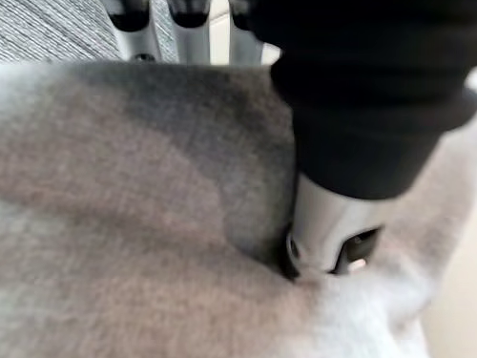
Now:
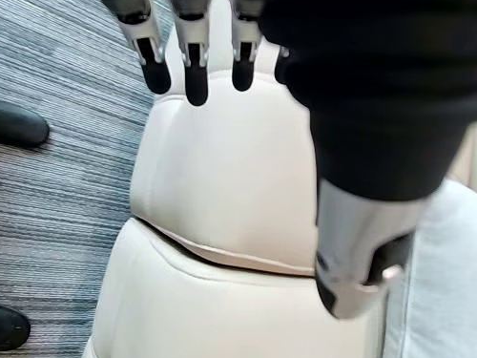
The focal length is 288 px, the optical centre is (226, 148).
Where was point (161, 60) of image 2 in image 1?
moved
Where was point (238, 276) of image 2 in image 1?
out of view
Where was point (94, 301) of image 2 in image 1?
out of view
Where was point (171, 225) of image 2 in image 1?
out of view
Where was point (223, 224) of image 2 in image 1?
out of view
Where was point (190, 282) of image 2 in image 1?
out of view
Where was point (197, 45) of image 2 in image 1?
moved
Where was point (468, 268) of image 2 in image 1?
out of view
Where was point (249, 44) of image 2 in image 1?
moved
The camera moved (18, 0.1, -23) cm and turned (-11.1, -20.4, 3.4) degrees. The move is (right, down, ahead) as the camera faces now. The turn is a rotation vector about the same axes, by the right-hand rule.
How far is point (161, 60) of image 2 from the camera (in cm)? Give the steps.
Match in image 1: it moved, so can't triangulate
Depth by eye ~ 15.3 cm
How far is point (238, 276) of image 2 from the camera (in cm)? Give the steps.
Match in image 1: out of view, so can't triangulate
Depth by eye ~ 28.2 cm
